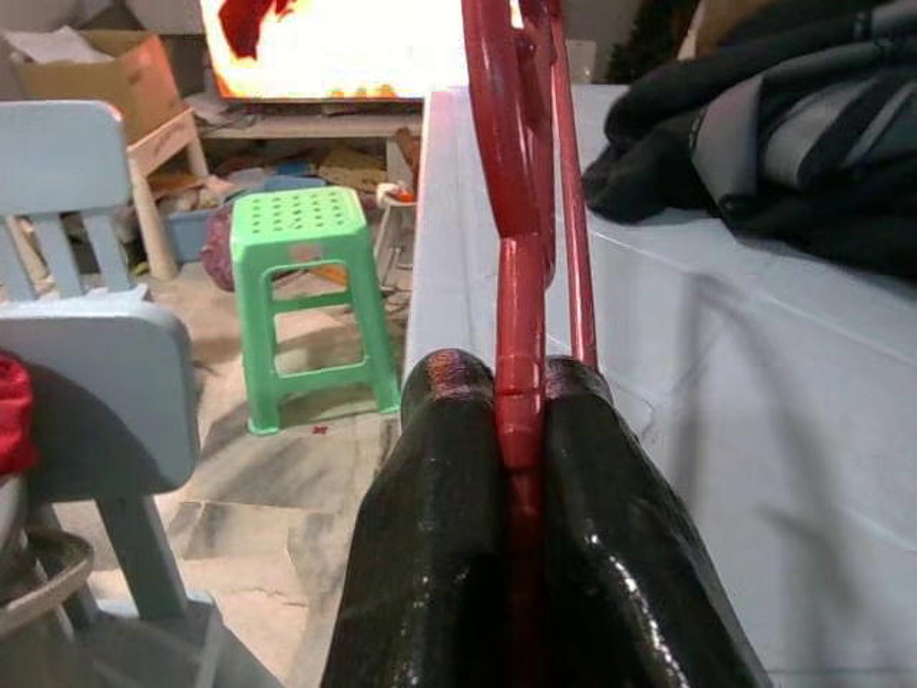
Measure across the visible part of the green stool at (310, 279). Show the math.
Actual size: about 40.3 cm
Opposite edges: (301, 191), (322, 387)
Apparent size = sqrt((322 - 301)^2 + (387 - 191)^2) = 197 px
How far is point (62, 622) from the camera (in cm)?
44.7
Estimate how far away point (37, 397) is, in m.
0.466
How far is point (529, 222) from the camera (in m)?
0.081
